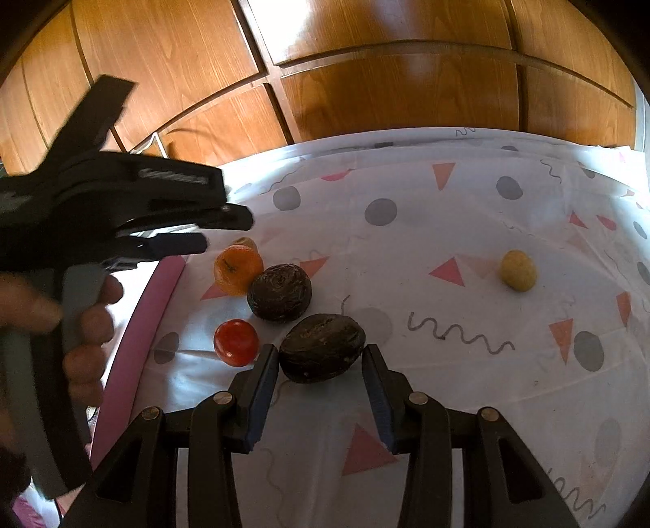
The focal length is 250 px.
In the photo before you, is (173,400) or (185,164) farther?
(173,400)

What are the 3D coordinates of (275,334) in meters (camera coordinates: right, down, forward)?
(-0.029, 0.033, 0.160)

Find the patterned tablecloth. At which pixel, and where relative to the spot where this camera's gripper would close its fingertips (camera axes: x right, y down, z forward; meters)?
(447, 227), offset (0.104, -0.083, 0.056)

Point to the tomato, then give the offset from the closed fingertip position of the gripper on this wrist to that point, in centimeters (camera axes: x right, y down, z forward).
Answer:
(236, 342), offset (-5.1, -0.2, 1.1)

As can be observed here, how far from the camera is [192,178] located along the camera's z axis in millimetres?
96

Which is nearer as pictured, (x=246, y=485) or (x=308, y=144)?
(x=246, y=485)

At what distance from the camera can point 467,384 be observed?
10.7 centimetres

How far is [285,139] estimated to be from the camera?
0.359 m

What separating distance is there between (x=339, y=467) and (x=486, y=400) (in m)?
0.081

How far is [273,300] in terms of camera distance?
0.515 feet

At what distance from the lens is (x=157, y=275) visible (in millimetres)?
199

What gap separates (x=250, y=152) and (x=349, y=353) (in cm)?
39.8

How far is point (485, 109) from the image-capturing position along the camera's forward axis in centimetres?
24.4

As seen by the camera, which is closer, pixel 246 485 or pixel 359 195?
pixel 246 485

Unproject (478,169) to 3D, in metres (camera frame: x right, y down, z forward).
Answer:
(0.159, -0.114, 0.194)

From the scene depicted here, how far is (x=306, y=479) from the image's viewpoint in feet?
0.310

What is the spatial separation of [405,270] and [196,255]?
21.3cm

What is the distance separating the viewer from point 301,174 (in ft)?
1.008

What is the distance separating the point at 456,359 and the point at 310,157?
13.23 inches

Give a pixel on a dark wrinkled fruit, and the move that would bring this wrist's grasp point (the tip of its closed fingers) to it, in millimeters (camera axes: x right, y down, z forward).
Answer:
(320,347), offset (-1, -8, -19)

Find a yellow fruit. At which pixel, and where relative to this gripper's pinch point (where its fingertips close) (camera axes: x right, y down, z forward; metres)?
(518,269), offset (0.128, -0.045, -0.005)
